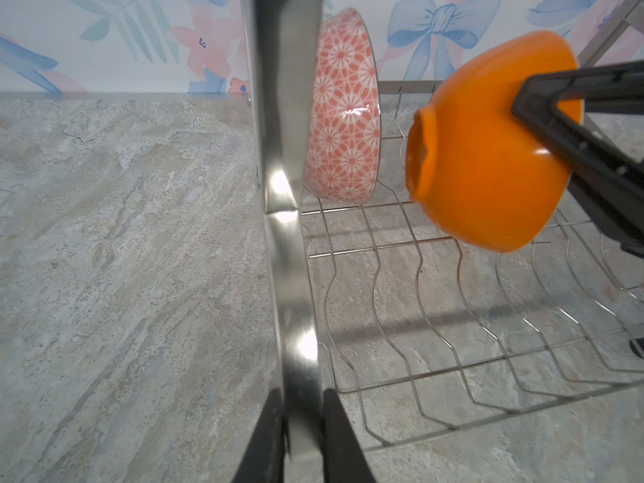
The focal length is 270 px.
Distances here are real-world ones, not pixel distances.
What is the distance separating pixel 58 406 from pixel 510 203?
0.299 metres

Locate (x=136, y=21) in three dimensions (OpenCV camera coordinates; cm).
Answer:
(-21.2, -23.4, 30.2)

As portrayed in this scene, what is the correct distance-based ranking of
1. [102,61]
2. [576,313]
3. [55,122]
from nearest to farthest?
[576,313]
[55,122]
[102,61]

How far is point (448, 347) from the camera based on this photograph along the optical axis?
23.1 centimetres

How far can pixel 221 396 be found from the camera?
18.9 cm

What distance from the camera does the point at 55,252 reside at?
22.1 centimetres

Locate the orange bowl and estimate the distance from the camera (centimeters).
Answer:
(483, 159), 14.0 centimeters

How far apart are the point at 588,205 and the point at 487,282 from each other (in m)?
0.146

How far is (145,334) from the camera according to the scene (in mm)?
201

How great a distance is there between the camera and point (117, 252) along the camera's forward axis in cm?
22.9

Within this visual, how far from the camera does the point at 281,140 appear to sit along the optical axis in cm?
6.4

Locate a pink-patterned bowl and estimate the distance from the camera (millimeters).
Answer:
(344, 125), 152 millimeters

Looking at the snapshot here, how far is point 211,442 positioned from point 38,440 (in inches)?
4.31

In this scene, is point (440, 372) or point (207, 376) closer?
point (207, 376)

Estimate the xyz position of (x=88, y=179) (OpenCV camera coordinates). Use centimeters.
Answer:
(-23.6, -5.8, 26.2)

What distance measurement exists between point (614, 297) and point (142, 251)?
1.472 feet

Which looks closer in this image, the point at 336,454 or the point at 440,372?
the point at 336,454

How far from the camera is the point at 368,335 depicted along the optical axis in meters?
0.226

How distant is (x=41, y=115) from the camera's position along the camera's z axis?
0.962ft
